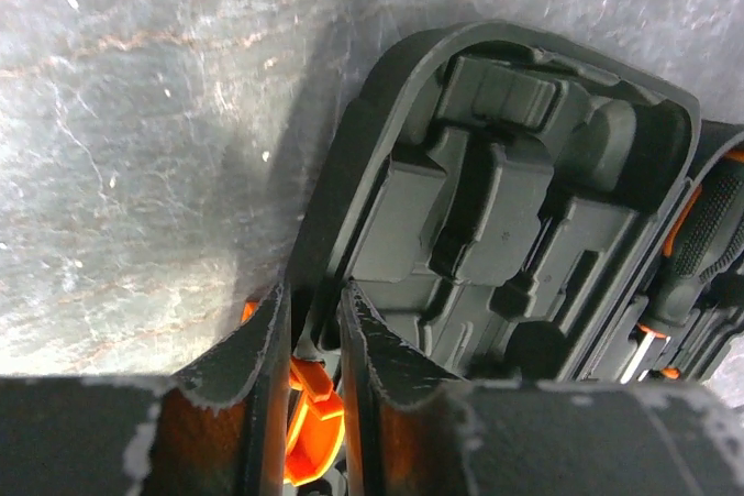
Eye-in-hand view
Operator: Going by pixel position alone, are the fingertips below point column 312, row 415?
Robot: No
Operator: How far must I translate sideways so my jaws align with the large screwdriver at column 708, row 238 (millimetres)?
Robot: Right: 182 mm
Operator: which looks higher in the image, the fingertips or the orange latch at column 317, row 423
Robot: The fingertips
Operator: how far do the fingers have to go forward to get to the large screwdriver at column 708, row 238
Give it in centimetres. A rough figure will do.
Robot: 6 cm
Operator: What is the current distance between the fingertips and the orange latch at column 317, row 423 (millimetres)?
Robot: 40 mm
